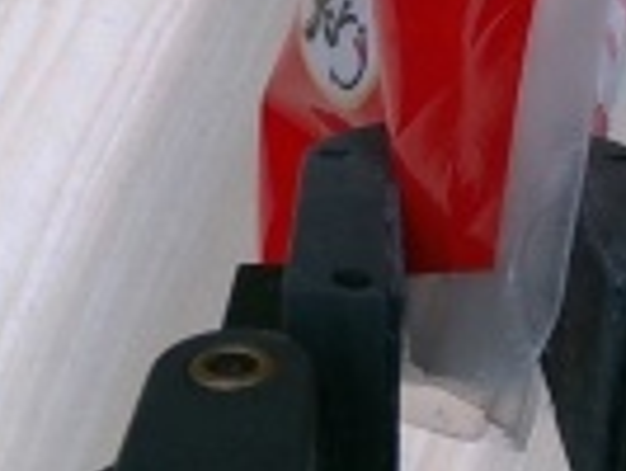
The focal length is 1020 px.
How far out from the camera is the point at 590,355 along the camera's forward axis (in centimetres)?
8.7

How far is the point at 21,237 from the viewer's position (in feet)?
0.95

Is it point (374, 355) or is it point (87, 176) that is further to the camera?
point (87, 176)

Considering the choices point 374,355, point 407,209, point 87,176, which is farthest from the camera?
point 87,176

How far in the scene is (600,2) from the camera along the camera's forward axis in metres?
0.09

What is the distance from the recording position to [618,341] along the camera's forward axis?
0.270ft

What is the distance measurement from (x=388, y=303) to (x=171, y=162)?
21.9cm

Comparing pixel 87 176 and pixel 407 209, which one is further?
pixel 87 176

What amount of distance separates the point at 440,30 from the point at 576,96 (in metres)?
0.01

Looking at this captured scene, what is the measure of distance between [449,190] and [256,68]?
211mm

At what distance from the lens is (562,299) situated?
3.82 inches

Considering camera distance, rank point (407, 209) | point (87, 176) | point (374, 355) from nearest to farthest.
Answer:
point (374, 355) → point (407, 209) → point (87, 176)

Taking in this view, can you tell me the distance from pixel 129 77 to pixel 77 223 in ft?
0.15

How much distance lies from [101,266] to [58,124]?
0.147 feet

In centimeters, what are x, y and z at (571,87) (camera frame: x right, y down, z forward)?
(2.4, -1.4, 9.3)

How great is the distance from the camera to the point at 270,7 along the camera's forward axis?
310 millimetres

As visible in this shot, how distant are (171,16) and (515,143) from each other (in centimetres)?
23.1

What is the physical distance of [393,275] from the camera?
86mm

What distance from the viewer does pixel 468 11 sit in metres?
0.10

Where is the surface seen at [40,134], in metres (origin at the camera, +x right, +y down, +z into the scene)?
(-0.078, -0.029, 0.300)

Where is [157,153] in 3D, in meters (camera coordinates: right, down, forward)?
(-0.044, -0.024, 0.297)

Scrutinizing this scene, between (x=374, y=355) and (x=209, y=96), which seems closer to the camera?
(x=374, y=355)

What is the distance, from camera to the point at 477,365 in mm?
101
